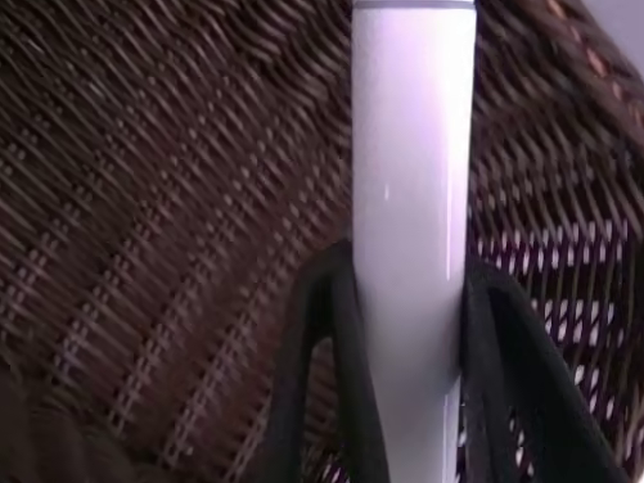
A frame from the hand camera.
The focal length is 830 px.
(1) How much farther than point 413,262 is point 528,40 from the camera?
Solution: 12.1cm.
